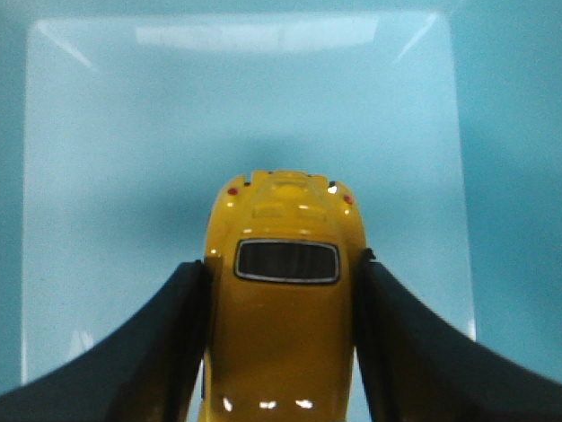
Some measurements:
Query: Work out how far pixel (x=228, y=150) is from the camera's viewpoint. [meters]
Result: It's roughly 0.225 m from the lens.
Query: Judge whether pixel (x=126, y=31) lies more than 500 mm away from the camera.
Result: no
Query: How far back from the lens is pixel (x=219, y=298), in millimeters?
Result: 112 mm, roughly.
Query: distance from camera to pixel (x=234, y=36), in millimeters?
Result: The depth is 229 mm.
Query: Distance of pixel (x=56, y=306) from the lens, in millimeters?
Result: The camera is 218 mm from pixel (x=56, y=306).
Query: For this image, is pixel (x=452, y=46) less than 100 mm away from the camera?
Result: no
